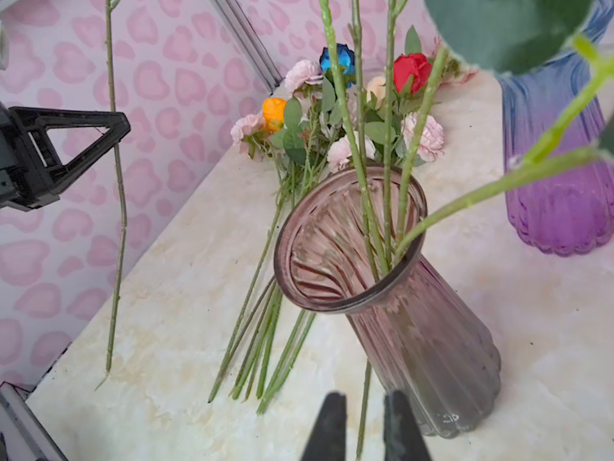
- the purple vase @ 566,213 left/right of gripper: right
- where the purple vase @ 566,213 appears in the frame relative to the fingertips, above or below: above
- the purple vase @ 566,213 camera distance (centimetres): 35.1
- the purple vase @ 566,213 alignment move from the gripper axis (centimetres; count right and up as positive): [18.0, -9.4]
